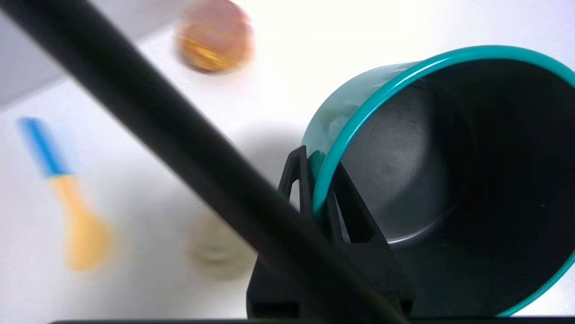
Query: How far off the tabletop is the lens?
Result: around 0.288 m
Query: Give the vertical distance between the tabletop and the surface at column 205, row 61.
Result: around 0.024 m
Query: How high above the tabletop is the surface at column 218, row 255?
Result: around 0.000 m
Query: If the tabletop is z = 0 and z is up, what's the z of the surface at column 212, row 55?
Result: around 0.031 m
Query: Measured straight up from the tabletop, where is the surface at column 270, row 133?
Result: around 0.000 m
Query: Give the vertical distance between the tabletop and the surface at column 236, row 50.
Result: around 0.022 m
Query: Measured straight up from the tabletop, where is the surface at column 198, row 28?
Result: around 0.051 m
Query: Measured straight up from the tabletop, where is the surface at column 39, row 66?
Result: around 0.032 m
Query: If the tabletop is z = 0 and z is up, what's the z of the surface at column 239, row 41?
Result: around 0.028 m
